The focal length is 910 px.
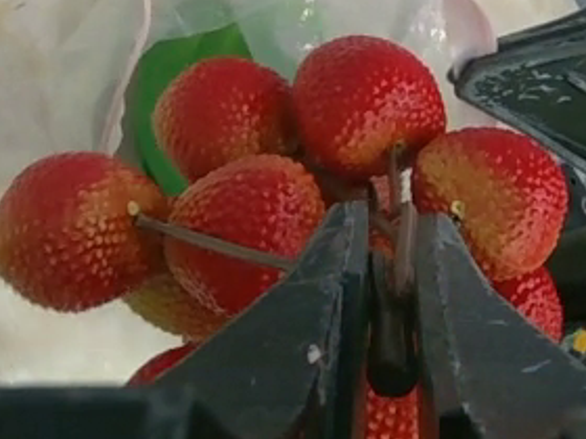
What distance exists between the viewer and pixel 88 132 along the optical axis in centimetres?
38.0

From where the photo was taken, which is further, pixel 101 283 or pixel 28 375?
pixel 28 375

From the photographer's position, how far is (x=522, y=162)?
0.197 meters

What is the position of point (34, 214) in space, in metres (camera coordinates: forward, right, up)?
(0.194, -0.053, 0.002)

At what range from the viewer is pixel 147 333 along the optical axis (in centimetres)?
40.2

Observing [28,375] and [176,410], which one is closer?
[176,410]

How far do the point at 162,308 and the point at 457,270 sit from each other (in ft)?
0.371

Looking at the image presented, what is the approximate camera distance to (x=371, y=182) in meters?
0.206

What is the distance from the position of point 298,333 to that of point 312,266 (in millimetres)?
22

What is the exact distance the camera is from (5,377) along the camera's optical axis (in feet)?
1.178

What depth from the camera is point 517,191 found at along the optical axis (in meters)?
0.193

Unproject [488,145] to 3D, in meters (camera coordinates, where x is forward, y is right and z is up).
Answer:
(0.200, 0.044, 0.017)

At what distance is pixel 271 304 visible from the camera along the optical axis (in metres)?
0.104

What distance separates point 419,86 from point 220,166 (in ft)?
0.166

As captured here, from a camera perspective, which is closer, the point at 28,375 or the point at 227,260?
the point at 227,260

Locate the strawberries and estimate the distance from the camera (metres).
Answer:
(365, 107), 0.209 metres

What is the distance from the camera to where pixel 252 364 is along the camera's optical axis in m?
0.087
